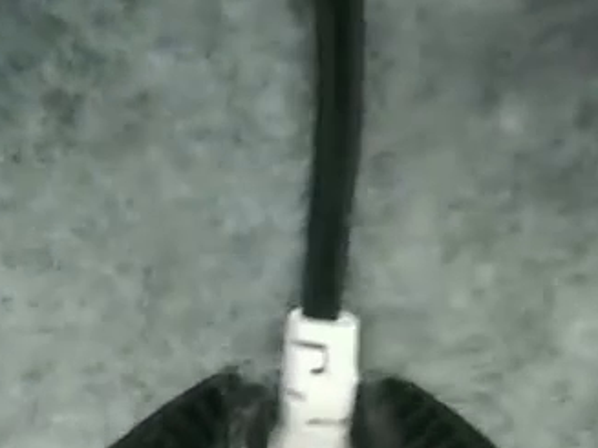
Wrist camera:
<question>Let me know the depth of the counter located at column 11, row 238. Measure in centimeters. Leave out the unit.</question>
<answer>11.1</answer>
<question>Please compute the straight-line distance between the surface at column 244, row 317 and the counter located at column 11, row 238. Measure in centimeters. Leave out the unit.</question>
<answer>3.2</answer>
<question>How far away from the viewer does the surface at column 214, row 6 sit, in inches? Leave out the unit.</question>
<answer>3.8</answer>
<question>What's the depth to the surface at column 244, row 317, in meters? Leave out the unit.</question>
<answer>0.113</answer>
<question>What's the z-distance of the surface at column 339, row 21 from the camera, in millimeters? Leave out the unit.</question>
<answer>95</answer>
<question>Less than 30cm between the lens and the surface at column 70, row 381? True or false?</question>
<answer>True.</answer>
